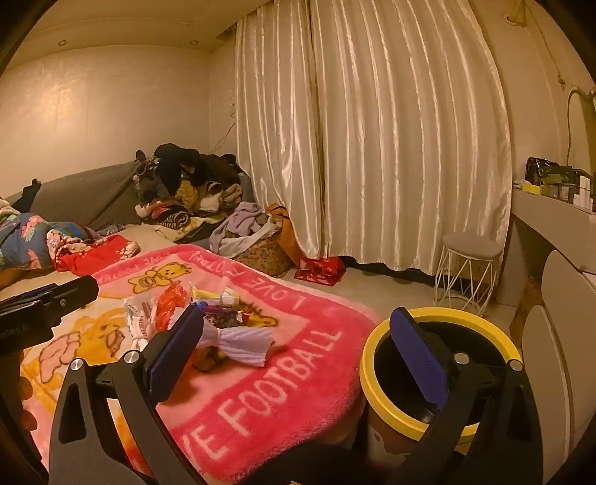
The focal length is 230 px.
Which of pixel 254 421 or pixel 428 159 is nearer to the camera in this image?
pixel 254 421

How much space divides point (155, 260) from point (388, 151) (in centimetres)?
135.1

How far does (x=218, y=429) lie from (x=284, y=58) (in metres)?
2.073

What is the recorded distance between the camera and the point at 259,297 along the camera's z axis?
1.611ft

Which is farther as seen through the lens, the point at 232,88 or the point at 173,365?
the point at 232,88

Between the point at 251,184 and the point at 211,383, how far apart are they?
6.287 ft

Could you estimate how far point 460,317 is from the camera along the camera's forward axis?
32.6 centimetres

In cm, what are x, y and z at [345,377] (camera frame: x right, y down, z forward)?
(7.0, 18.9, 28.3)

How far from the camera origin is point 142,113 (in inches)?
69.74

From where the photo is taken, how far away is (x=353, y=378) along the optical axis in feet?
0.922

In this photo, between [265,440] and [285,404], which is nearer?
[265,440]

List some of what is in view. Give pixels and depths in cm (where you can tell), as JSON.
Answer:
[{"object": "white wire stool", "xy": [467, 268]}, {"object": "cluttered shelf", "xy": [551, 212]}, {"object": "yellow-rimmed black bin", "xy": [376, 372], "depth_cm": 27.2}, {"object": "red bag", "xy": [320, 271], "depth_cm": 163.2}]

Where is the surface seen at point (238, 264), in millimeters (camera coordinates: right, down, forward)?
(-160, 54, 615)

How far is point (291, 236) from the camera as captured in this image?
5.356ft

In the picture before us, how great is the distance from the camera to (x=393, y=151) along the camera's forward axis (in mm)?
1213

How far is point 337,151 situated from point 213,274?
1199 millimetres

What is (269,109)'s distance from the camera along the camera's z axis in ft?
5.420

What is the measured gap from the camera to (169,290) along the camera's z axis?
0.327 meters
